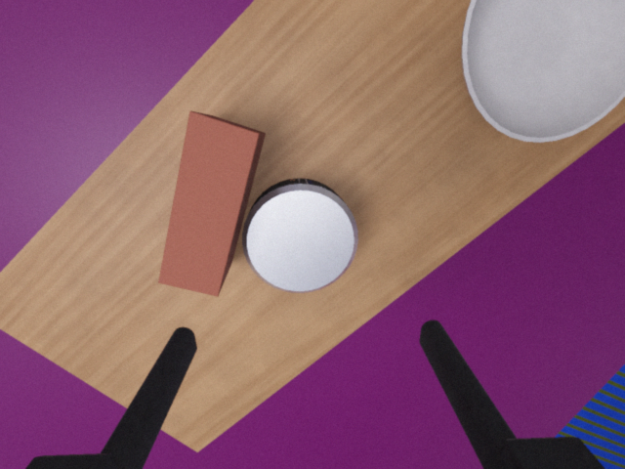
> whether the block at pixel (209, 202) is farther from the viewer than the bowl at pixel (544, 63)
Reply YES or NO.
NO
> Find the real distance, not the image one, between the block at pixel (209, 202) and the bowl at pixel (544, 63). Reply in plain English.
Roughly 257 mm.
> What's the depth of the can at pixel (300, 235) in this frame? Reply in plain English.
215 mm, roughly.
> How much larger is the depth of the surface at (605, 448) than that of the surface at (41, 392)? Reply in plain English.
It's 1144 mm deeper.
